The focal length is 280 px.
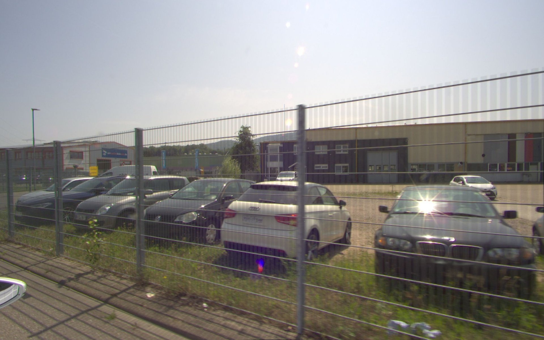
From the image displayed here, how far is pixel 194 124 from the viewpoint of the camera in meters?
3.25

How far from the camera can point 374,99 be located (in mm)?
2263

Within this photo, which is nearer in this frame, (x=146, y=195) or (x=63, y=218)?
(x=146, y=195)

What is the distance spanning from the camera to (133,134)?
3.97 m

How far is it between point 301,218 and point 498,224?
2.60 m

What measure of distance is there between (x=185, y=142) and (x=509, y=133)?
49258 millimetres

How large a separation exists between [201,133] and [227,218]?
2.01 metres

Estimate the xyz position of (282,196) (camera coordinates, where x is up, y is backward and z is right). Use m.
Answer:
(-0.20, -2.74, 0.10)

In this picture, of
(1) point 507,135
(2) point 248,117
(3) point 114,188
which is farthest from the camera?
(1) point 507,135

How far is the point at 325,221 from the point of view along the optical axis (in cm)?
510

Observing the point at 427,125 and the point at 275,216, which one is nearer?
the point at 275,216

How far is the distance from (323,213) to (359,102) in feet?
9.80

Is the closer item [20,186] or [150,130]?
[150,130]

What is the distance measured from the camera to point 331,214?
5.39m

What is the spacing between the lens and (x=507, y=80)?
5.94ft

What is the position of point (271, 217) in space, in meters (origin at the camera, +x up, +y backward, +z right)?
(-0.65, -4.42, -0.01)

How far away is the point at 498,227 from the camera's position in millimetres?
3493

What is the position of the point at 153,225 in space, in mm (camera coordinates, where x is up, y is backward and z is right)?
(-981, -5627, -2406)

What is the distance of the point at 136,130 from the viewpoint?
384 cm

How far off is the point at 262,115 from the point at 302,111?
0.45m

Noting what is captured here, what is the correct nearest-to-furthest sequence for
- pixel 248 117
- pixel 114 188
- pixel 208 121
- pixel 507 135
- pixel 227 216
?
pixel 248 117 → pixel 208 121 → pixel 114 188 → pixel 227 216 → pixel 507 135

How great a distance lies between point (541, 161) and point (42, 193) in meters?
52.4

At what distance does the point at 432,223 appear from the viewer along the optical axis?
3.49 metres
